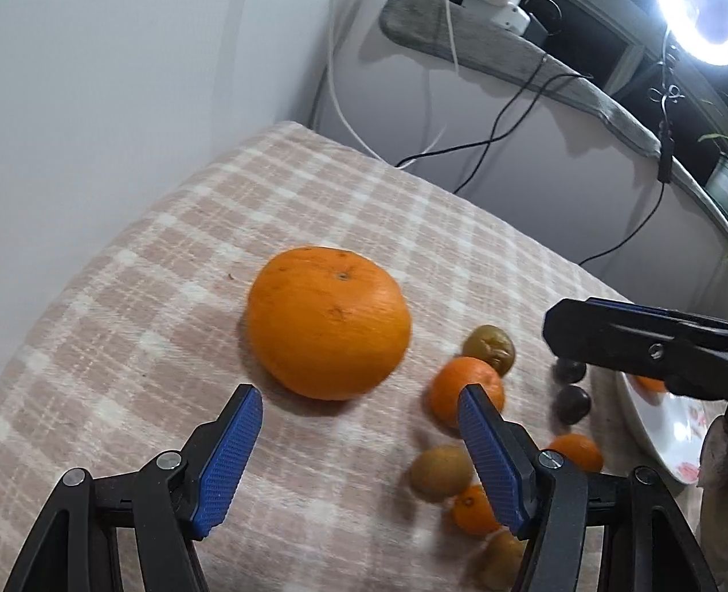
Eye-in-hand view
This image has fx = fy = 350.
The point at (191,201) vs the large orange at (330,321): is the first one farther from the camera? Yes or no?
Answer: Yes.
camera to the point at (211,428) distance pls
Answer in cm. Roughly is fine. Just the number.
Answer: 9
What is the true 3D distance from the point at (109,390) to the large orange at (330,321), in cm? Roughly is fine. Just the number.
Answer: 10
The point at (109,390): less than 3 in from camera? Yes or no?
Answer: No.
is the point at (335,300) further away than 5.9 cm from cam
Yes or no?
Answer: Yes.
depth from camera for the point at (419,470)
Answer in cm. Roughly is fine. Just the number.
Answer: 14
